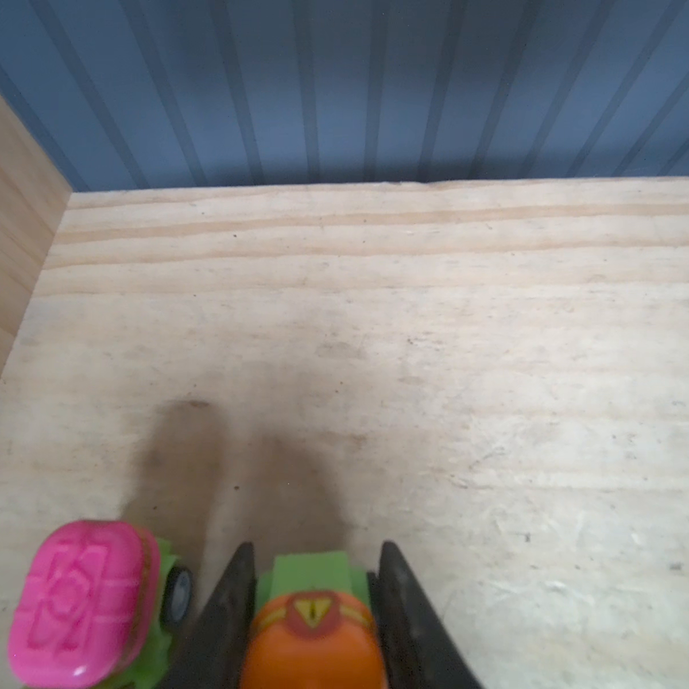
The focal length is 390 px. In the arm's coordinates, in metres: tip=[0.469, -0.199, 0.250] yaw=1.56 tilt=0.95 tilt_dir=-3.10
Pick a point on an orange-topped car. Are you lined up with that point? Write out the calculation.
Orange-topped car: at (310, 632)
Where the gripper would land if lowered straight down: (313, 568)
Gap right in the image ≈ 0.001 m
Gap up in the image ≈ -0.009 m
Image right, in the arm's axes = (cos(yaw), sin(yaw)) = (cos(1.56), sin(1.56)) = (0.011, 1.000)
Image up, in the arm's axes = (-sin(yaw), cos(yaw)) = (-1.000, 0.011)
Move = gap right × image right + gap up × image up = 0.001 × (0.011, 1.000) + (-0.009) × (-1.000, 0.011) = (0.009, 0.001) m
Goal = tip + move = (0.469, -0.199) + (0.009, 0.001) = (0.478, -0.198) m
Distance to move = √(0.009² + 0.001²) = 0.009 m
Lined up (within 0.02 m)? 0.009 < 0.02, so yes
